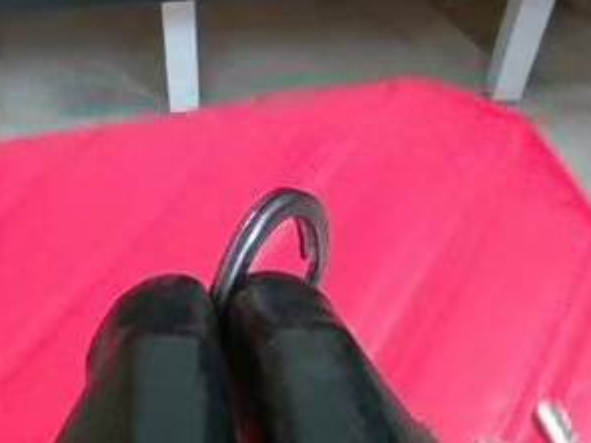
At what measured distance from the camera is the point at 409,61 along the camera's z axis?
1.106 metres

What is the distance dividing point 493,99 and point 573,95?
0.105 meters

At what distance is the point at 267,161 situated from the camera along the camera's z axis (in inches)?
12.43

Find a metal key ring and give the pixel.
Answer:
(271, 235)

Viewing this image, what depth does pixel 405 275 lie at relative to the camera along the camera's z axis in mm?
279

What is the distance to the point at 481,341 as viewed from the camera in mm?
262

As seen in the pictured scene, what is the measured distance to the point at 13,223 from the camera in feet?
0.940

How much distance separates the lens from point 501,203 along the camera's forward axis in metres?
0.307

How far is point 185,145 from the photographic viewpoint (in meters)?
0.320

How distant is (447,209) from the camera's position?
0.991 ft

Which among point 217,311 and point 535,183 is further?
point 535,183

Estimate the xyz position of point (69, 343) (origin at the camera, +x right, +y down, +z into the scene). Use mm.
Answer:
(-73, 39, 251)

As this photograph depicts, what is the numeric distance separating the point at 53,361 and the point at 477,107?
8.10 inches

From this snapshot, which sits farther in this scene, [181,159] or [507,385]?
[181,159]

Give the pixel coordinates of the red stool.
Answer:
[47,403]

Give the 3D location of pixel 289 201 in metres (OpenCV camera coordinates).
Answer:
(-0.001, -0.003, 0.112)

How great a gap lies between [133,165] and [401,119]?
0.359ft

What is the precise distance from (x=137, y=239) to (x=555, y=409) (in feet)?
0.481

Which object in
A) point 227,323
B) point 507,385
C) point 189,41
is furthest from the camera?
point 189,41
